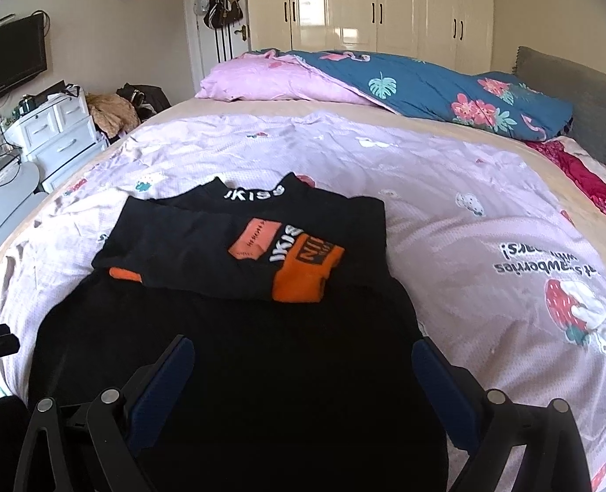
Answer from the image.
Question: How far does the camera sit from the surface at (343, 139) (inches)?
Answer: 23 inches

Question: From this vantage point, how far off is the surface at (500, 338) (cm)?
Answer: 21 centimetres

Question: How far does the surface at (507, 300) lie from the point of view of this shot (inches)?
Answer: 10 inches

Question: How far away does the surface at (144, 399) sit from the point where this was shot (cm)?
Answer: 6 centimetres

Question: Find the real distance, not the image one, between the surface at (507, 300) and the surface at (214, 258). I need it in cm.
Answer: 34 centimetres

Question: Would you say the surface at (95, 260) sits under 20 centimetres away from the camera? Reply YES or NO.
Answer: NO

